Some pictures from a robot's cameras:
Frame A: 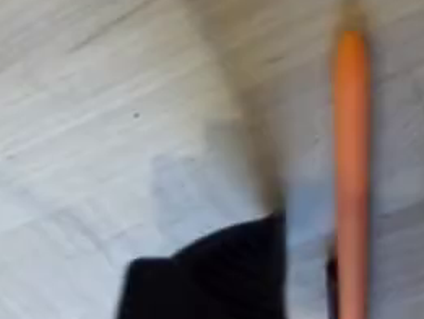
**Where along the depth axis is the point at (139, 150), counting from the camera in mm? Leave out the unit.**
198

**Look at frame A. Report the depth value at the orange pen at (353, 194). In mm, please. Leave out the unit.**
189

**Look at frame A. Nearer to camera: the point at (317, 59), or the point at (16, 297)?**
point at (317, 59)

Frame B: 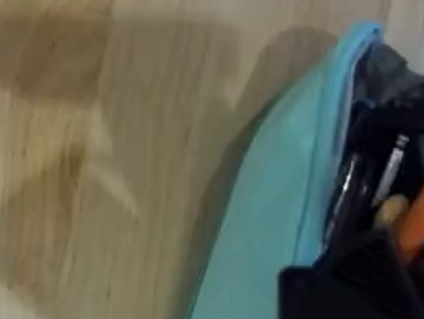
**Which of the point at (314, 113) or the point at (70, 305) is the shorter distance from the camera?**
point at (314, 113)

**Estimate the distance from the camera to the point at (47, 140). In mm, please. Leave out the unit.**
279

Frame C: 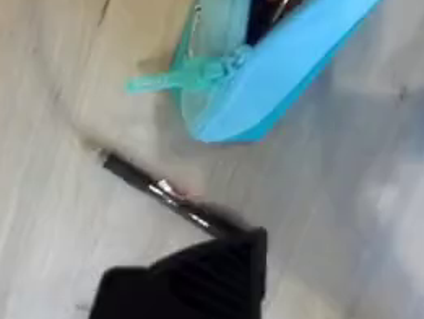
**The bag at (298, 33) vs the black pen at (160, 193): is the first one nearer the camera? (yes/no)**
Yes.

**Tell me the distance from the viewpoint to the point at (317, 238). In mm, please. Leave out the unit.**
432

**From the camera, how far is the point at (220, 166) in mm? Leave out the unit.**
422

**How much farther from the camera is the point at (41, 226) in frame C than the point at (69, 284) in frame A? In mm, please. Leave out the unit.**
206

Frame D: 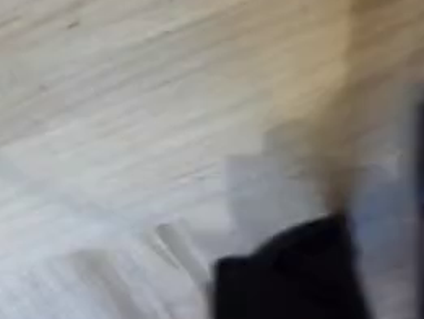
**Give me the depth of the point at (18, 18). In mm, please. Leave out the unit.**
188

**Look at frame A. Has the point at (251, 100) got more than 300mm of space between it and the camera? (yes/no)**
No.

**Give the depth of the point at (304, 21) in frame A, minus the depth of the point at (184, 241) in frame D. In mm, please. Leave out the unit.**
-37

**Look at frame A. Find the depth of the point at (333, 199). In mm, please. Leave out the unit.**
197

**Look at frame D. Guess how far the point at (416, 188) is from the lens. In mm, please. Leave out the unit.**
190

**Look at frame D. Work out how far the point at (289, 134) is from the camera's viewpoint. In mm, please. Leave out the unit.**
192

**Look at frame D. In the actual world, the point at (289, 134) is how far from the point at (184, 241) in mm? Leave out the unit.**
55

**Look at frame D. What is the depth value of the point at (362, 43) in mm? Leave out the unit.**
178

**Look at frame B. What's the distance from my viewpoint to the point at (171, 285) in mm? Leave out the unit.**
287

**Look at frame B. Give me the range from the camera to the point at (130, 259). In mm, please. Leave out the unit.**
284

